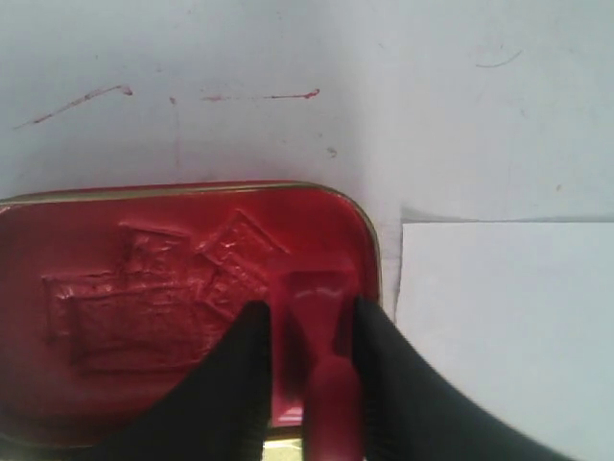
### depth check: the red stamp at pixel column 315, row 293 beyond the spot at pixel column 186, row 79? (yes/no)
No.

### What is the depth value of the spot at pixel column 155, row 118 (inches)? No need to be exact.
Somewhere near 6 inches.

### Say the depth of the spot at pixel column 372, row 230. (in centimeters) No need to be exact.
Looks like 16 centimeters.

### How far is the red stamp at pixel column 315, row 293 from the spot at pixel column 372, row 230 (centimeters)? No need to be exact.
Roughly 5 centimeters.

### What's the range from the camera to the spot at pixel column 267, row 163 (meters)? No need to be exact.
Depth: 0.17 meters.

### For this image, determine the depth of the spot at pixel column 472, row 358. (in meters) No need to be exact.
The spot at pixel column 472, row 358 sits about 0.18 meters away.

